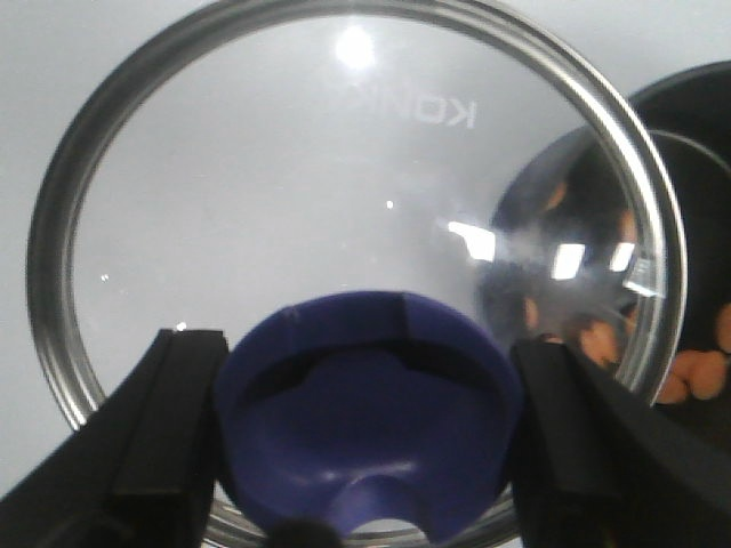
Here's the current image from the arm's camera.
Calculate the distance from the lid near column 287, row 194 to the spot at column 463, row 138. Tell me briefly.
Approximately 9.5cm.

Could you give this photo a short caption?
A gripper reaches over a clear, metal-rimmed lid beside a dark container of orange pieces.

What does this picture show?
A close view from above shows a round transparent lid with a shiny metal rim and a dark blue, blurry shape in front of it between black gripper fingers, while a dark container holding small orange pieces sits partly under the lid at the right.

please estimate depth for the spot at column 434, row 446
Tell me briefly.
10.2cm from the camera.

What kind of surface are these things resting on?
They are on a plain, pale grey surface.

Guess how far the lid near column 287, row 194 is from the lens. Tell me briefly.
The depth is 28.6cm.

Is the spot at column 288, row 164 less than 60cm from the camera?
yes

